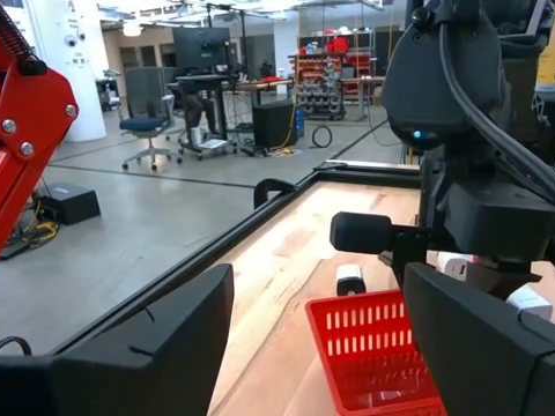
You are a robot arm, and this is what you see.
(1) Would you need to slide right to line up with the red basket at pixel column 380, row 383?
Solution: Yes.
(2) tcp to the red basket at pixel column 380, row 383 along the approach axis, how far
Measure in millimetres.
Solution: Approximately 130 millimetres.
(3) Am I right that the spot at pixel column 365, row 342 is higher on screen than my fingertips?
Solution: No.
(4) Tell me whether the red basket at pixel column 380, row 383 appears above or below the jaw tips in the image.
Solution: Below.
